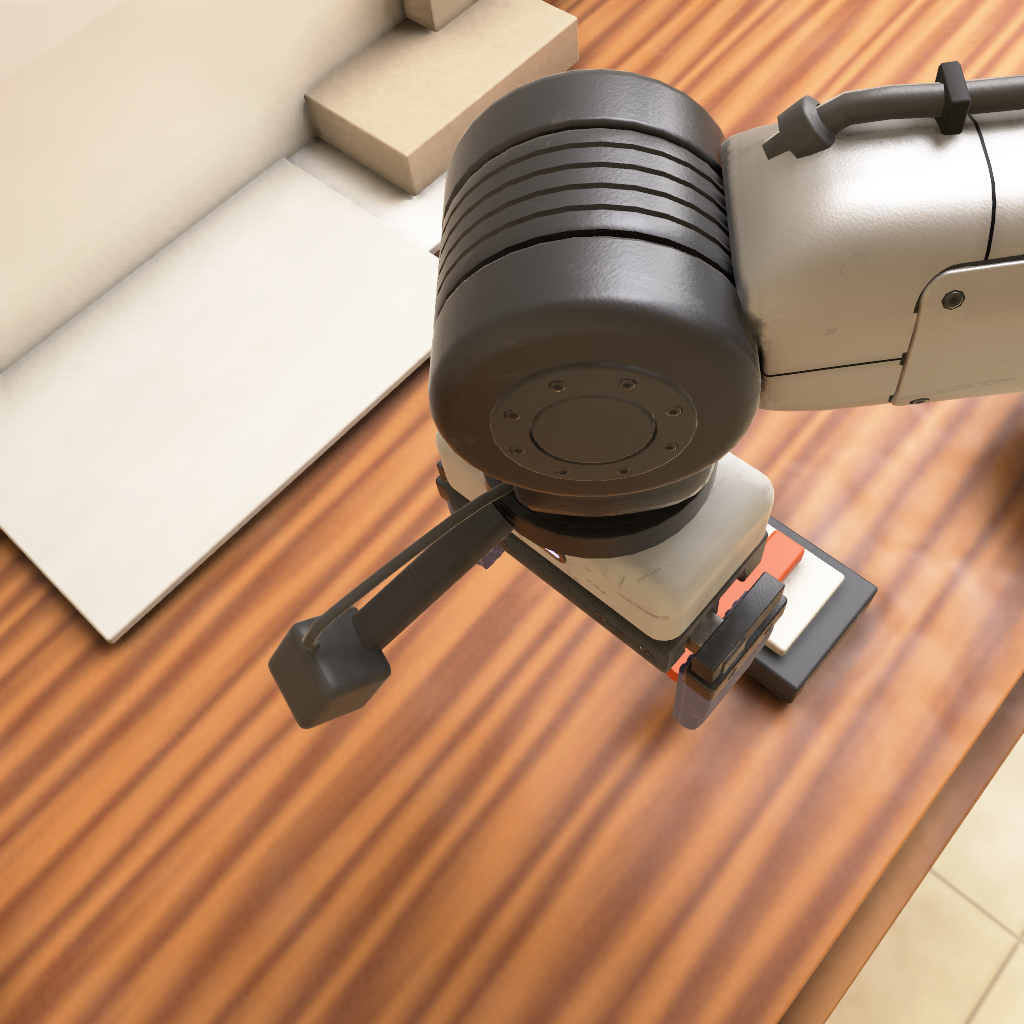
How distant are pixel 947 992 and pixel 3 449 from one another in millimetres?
1216

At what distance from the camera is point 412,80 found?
0.650 metres

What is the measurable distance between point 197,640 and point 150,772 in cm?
7.1

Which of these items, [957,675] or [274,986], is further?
[957,675]

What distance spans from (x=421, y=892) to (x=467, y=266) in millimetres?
337

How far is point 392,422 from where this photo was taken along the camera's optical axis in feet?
1.881

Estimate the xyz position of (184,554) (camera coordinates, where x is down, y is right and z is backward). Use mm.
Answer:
(23, -179, -527)

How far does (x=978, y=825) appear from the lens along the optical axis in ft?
4.184

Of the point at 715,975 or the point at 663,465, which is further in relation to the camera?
the point at 715,975

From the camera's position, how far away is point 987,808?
4.214ft

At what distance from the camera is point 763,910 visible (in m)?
0.429

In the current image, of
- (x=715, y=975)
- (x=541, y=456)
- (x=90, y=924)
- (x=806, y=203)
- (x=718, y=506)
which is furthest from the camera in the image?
(x=90, y=924)

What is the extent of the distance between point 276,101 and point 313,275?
0.418ft

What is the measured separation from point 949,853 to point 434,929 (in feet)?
3.466

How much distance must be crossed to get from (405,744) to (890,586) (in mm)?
260

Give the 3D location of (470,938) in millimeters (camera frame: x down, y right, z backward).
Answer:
(192, -19, -435)

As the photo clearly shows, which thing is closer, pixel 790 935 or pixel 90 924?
pixel 790 935

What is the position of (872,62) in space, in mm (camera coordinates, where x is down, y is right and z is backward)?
(-318, 255, -683)

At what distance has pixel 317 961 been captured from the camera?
17.17 inches

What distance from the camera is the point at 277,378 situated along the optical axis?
1.900ft

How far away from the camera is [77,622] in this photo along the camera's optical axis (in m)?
0.529

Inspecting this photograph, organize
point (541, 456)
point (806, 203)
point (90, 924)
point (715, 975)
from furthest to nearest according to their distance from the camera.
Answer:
1. point (90, 924)
2. point (715, 975)
3. point (541, 456)
4. point (806, 203)

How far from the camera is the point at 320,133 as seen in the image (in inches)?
26.63
